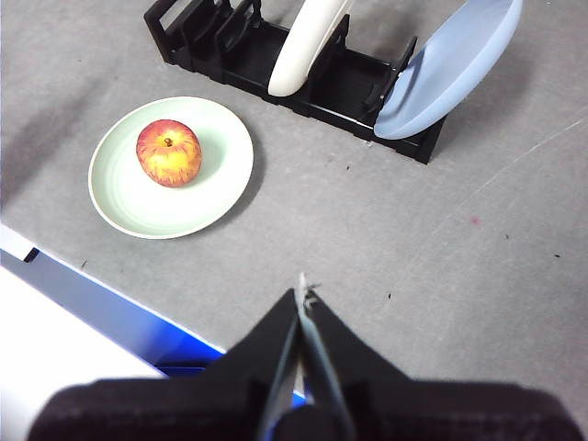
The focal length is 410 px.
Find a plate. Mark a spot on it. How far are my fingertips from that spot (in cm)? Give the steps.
Where the fingertips would meet: at (300, 299), depth ≈ 13.4 cm
Plate: at (143, 209), depth ≈ 49.4 cm
Forward = object depth − fingertip depth = 49.4 − 13.4 = 36.0 cm
Right of the fingertips ≈ -18.7 cm
Down from the fingertips ≈ -3.8 cm
Distance = √(forward² + right² + down²) = √(36.0² + (-18.7)² + (-3.8)²) = 40.7 cm
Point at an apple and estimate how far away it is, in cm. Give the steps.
Location: (168, 147)
Edges: (147, 174), (191, 131)
Size in pixels = √((191 − 147)² + (174 − 131)²) = 62 px
Physical size ≈ 6.9 cm
Distance from the camera = focal length × physical size / size in pixels = 410 × 6.9 / 62 = 45.6 cm
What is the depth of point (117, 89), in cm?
58.3
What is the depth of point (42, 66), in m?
0.61
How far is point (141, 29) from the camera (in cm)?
62.9
